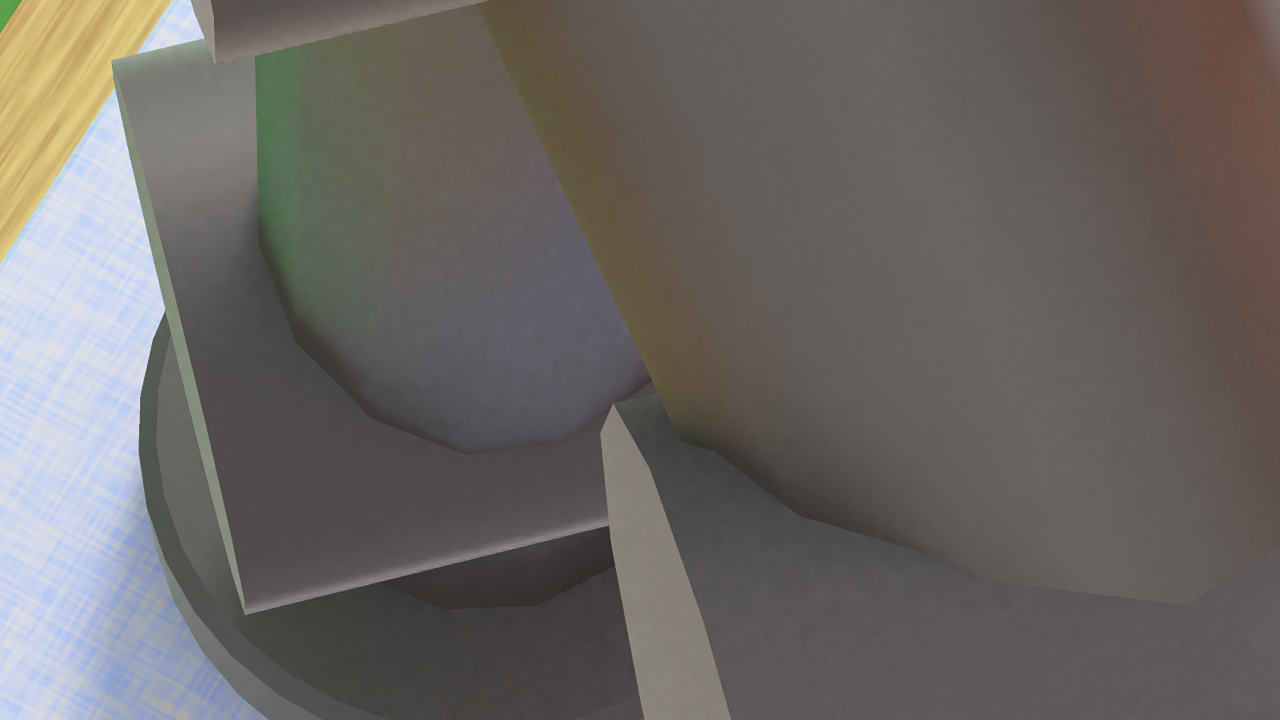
| nearer to lens (point (x=412, y=459) / point (x=1134, y=488)) | Point (x=1134, y=488). |
| depth reading for point (x=74, y=193) | 1.22 m. |
| point (x=575, y=632) depth | 1.15 m. |
